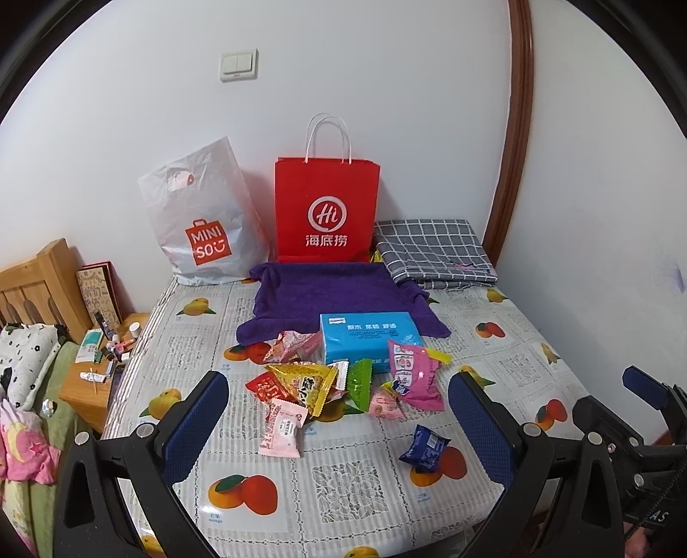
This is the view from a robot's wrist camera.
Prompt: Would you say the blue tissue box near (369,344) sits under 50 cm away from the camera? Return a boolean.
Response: True

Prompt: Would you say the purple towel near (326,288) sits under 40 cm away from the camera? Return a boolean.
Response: False

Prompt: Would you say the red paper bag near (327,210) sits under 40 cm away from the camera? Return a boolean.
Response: False

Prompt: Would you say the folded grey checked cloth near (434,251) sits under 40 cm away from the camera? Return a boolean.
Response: False

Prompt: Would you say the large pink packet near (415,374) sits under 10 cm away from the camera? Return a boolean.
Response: False

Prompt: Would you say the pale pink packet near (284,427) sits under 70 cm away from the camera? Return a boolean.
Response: True

